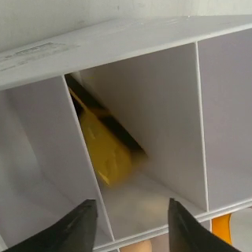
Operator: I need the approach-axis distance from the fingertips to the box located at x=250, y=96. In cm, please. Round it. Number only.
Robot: 6
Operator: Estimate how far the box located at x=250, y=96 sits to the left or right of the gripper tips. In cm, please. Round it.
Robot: 6 right
